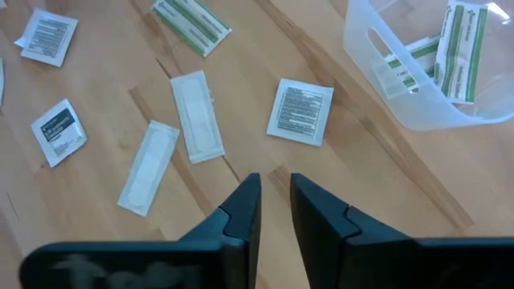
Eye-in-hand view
**Question:** real length of the white strip at <161, 136>?
**Answer:** 90 mm

**Question:** Estimate the camera's range to the white strip at <161, 136>.
**Answer:** 259 mm

**Question:** Could a parallel gripper set to 20 mm close around the white strip at <161, 136>? True or false?
**Answer:** false

